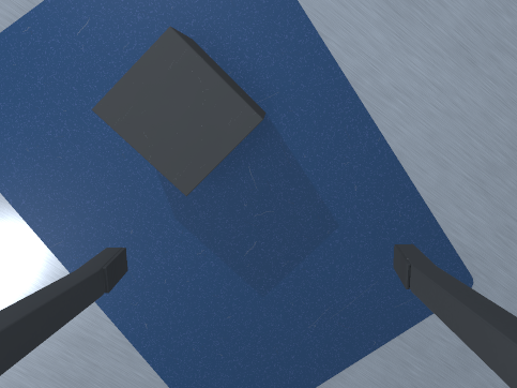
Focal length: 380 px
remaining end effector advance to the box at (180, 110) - 221 mm
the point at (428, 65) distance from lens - 452 mm
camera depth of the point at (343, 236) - 483 mm
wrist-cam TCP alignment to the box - left: 88 mm; up: 40 mm
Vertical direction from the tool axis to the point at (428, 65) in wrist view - up
